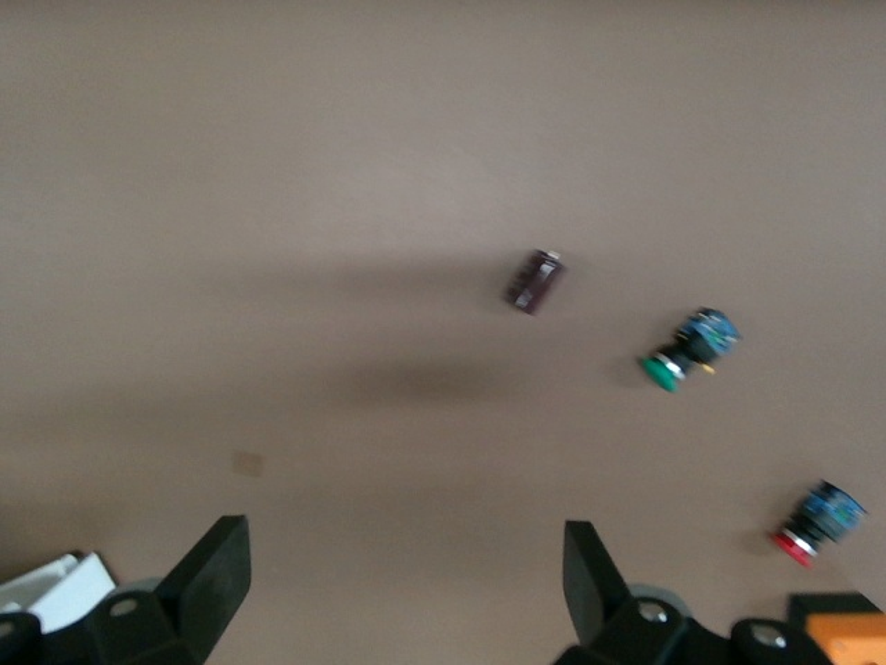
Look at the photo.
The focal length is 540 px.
Question: For the fingers to point straight at the green-capped button at (688, 348), how much horizontal and vertical travel is needed in meters?
Answer: 0.226 m to the right; 0.012 m up.

Question: Robot, how far forward along the tool axis is the green-capped button at (688, 348) from your fingertips in meters?
Answer: ~0.306 m.

